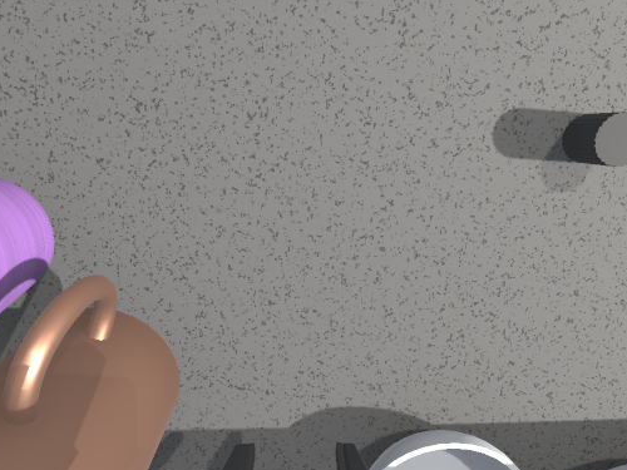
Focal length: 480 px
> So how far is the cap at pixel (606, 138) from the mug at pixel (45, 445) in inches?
distance from the cap at pixel (606, 138) to the mug at pixel (45, 445) is roughly 9 in
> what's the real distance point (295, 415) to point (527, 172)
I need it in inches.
The vector from point (295, 415) to point (527, 172) has a length of 7 in.
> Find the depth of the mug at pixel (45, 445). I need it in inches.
The estimated depth of the mug at pixel (45, 445) from the camera is 6 in.
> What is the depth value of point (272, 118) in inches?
Seen from the camera, point (272, 118) lies at a depth of 9 in.
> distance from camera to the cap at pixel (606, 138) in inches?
The cap at pixel (606, 138) appears at a camera distance of 8 in.
